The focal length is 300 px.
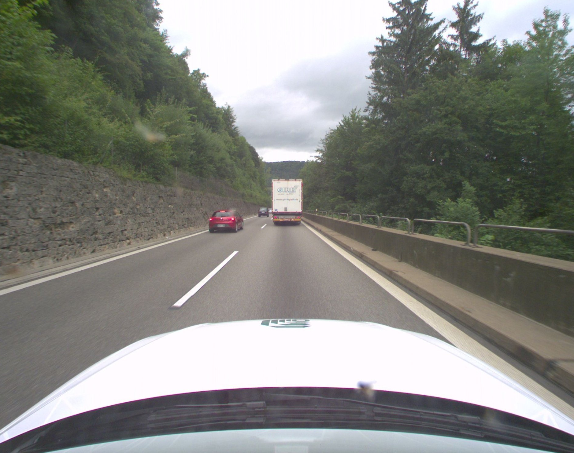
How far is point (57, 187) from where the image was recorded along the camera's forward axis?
28.4 ft

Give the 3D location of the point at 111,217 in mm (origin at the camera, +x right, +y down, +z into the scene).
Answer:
(-6678, -346, 11109)

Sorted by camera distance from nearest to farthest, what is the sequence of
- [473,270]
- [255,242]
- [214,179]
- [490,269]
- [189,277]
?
[490,269] → [473,270] → [189,277] → [255,242] → [214,179]

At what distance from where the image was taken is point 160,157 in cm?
1633

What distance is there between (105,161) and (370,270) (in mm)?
11212

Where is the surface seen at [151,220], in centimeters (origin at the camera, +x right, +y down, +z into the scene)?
(-662, -31, 1436)

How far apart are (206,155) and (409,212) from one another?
1957 centimetres

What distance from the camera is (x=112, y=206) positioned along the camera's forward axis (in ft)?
37.3

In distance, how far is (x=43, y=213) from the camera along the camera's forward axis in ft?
26.1

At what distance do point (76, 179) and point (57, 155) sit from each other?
0.94 meters

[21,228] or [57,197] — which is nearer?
[21,228]

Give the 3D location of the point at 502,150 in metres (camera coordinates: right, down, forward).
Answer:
(15.90, -5.60, 21.90)

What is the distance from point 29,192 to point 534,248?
1714cm

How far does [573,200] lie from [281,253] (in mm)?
11523

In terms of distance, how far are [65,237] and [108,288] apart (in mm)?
4347

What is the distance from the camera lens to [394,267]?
690 centimetres

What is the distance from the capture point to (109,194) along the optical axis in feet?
37.0

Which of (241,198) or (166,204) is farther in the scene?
(241,198)

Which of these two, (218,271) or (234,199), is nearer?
(218,271)

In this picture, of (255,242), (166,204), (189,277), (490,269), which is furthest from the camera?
(166,204)

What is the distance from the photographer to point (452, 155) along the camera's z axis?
1883 cm

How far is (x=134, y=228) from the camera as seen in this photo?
41.2 feet

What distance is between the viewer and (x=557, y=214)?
446 inches
